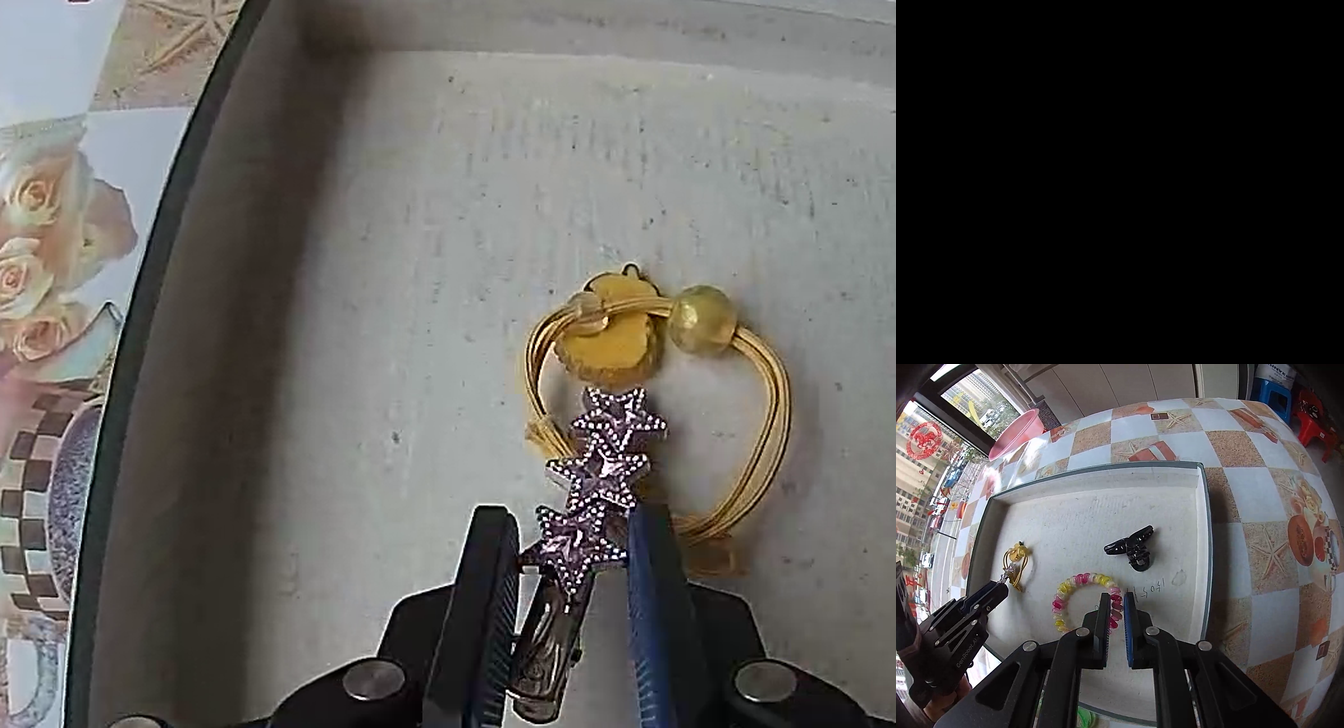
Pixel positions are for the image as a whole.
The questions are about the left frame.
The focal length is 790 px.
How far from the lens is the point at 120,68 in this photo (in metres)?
0.199

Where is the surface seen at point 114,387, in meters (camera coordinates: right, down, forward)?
(-0.057, 0.004, 0.127)

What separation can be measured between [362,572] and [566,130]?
10.7 centimetres

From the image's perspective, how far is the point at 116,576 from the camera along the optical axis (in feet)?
0.393

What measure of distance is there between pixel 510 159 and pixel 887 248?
8.8 cm

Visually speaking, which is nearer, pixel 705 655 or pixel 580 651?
pixel 705 655

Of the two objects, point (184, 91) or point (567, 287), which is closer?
point (567, 287)

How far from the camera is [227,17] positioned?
0.206 m

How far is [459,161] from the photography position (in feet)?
0.576

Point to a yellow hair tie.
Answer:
(640, 349)

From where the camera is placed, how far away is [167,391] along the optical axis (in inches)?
5.42

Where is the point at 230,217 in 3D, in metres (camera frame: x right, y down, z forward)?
(-0.046, -0.030, 0.159)

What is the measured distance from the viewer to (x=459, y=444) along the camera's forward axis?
15.0 cm

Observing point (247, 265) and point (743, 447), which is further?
point (247, 265)

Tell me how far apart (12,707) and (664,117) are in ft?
0.649

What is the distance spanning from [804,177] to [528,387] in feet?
0.272

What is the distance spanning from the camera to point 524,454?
14.8 centimetres

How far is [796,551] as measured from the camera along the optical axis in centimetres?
13.3

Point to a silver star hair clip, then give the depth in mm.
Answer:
(600,478), 133 mm

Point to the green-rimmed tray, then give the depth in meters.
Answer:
(184, 222), 0.142 meters
